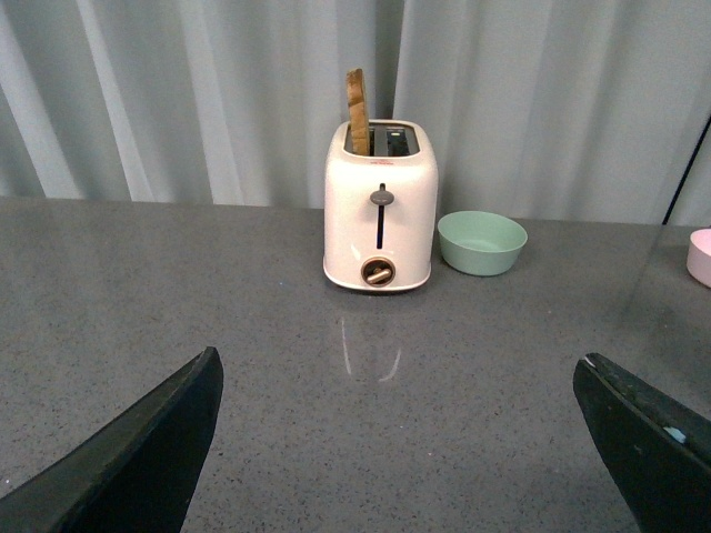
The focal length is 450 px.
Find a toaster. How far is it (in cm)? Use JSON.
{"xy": [381, 193], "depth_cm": 45.0}
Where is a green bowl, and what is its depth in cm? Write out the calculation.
Pixel: (494, 235)
Edge pixels: (440, 243), (524, 243)
Apparent size = 524 - 440 = 84 px
Actual size ≈ 11.2 cm
Depth = focal length * actual size / apparent size = 450 * 11.2 / 84 = 60.0 cm
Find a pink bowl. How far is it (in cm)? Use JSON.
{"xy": [700, 249], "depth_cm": 58.4}
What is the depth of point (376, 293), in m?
0.554
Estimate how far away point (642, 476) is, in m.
0.080
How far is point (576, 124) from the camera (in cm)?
66.4
